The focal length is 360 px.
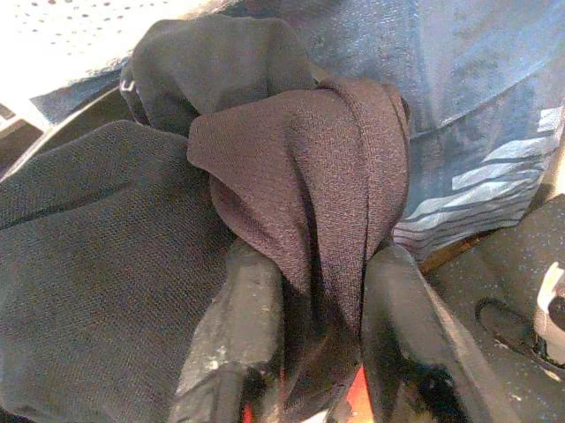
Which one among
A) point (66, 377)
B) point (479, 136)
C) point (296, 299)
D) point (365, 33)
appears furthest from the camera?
point (479, 136)

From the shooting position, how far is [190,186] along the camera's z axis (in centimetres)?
10.8

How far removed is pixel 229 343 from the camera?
0.193 feet

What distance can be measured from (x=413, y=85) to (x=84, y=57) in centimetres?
26.5

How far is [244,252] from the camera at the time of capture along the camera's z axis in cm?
7.8

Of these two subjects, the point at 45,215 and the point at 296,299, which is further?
the point at 45,215

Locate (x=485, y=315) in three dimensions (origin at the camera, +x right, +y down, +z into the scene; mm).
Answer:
(354, 185, 629)

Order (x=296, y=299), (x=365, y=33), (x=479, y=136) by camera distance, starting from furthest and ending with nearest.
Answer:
(x=479, y=136), (x=365, y=33), (x=296, y=299)

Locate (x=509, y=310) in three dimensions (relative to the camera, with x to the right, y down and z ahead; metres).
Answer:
(0.388, 0.171, 0.614)

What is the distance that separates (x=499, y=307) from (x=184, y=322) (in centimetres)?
68.2

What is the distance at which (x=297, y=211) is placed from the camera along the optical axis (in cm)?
8.2

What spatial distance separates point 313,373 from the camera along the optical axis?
0.092 m

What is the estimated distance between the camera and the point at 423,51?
30.3 cm

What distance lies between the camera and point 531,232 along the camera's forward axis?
627 millimetres

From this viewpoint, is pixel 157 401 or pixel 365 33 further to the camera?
pixel 365 33

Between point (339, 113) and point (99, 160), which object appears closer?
point (339, 113)

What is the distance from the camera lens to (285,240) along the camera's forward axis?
79 millimetres

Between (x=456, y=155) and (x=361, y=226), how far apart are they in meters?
0.405

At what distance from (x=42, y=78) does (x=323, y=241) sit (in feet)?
0.788

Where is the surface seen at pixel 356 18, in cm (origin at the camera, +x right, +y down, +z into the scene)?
(5.3, -14.5, 26.7)

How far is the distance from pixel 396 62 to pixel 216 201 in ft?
0.889

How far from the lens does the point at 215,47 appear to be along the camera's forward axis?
0.145m

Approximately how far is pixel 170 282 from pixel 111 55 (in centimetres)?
19.5
